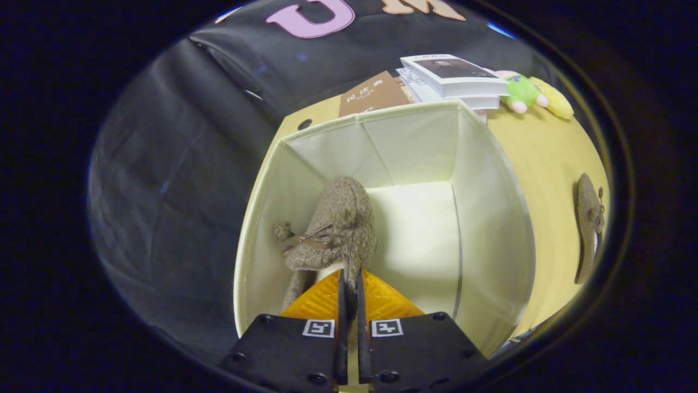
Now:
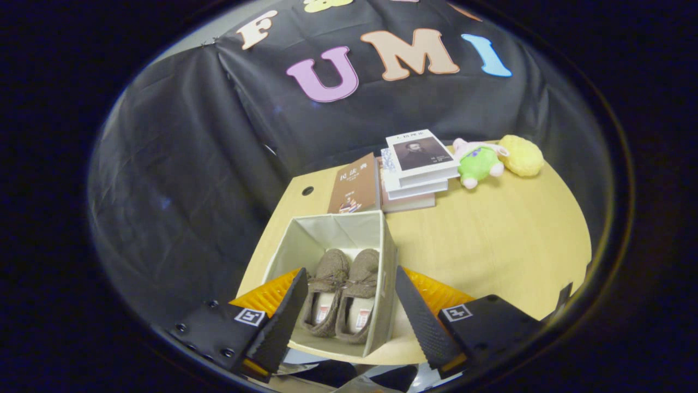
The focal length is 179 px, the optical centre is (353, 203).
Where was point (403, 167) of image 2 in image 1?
[441, 75]
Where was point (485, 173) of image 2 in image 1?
[530, 101]
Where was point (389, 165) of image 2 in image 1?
[414, 80]
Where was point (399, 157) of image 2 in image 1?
[429, 69]
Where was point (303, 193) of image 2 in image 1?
[299, 128]
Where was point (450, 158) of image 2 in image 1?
[494, 76]
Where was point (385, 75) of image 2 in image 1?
[386, 9]
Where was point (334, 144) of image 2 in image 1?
[330, 75]
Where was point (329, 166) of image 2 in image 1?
[328, 97]
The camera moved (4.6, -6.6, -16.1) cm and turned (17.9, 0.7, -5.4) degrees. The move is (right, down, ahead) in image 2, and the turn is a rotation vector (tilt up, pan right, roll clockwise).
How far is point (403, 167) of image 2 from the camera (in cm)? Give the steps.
Same point in image 1: (441, 75)
Lens distortion: too large to triangulate
Estimated depth ≈ 45.1 cm
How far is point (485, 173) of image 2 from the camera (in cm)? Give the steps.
Same point in image 1: (530, 101)
Lens distortion: too large to triangulate
Estimated depth ≈ 39.3 cm
